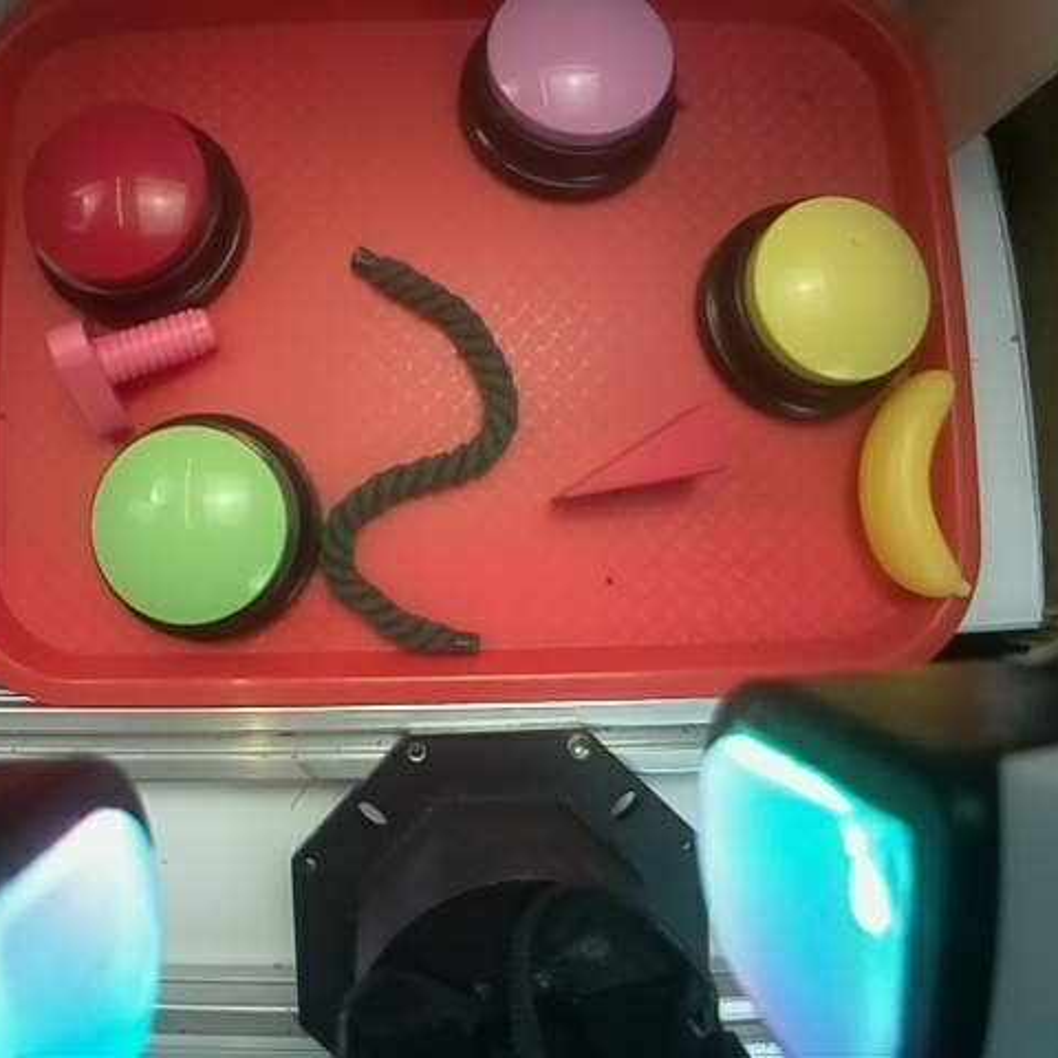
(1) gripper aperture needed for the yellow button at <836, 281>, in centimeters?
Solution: Something like 7.1 centimeters.
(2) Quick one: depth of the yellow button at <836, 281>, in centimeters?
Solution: The yellow button at <836, 281> sits about 25.5 centimeters away.
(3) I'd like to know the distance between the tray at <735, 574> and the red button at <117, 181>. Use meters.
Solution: Roughly 0.281 meters in a straight line.
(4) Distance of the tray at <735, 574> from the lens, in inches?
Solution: I'd estimate 11.4 inches.
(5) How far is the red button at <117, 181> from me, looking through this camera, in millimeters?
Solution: The camera is 262 millimeters from the red button at <117, 181>.
